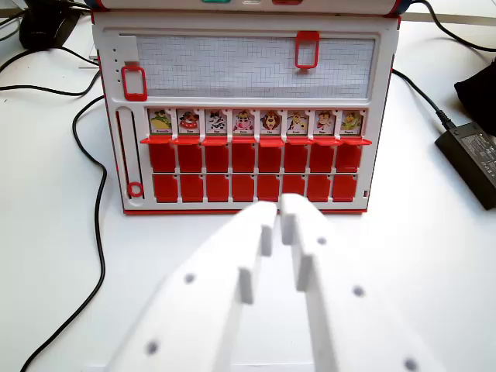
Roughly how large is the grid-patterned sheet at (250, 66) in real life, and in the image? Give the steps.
Actual size ≈ 24.2 cm
Endpoints: (142, 65), (369, 68)
Size in pixels = √((369 − 142)² + (68 − 65)²) = 227 px
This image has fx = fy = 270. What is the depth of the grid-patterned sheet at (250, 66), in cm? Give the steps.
Depth = focal length × actual size ÷ size in pixels = 270 × 24.2 ÷ 227 = 28.8 cm
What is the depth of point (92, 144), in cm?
38.9
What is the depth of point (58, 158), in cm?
37.6
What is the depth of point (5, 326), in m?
0.27
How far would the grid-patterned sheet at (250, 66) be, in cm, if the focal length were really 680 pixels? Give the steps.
Depth = focal length × actual size ÷ size in pixels = 680 × 24.2 ÷ 227 = 72.5 cm
